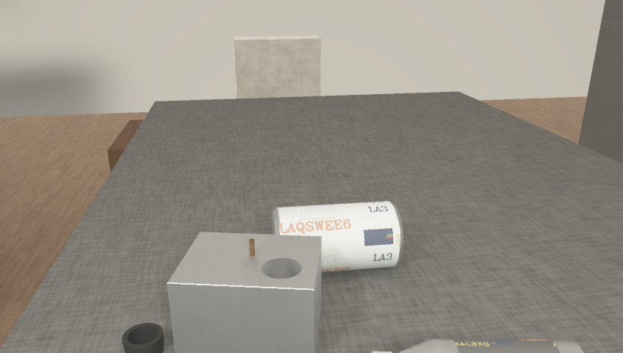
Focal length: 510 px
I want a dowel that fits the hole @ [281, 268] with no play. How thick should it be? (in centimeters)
3.1
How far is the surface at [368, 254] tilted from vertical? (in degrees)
5
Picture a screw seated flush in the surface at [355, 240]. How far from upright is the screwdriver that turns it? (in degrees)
70
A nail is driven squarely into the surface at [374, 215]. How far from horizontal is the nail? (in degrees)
61
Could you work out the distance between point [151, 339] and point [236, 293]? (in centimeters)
9.9
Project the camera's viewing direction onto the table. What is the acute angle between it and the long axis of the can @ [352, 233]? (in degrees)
82
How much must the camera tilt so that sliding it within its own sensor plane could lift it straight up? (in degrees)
20
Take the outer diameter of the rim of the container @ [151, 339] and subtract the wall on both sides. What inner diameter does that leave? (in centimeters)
2.3
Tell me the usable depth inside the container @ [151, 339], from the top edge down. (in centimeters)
1.3
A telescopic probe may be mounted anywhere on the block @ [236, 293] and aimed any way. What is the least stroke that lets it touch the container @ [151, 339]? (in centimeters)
1.2
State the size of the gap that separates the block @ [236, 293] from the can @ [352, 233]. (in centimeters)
2.3
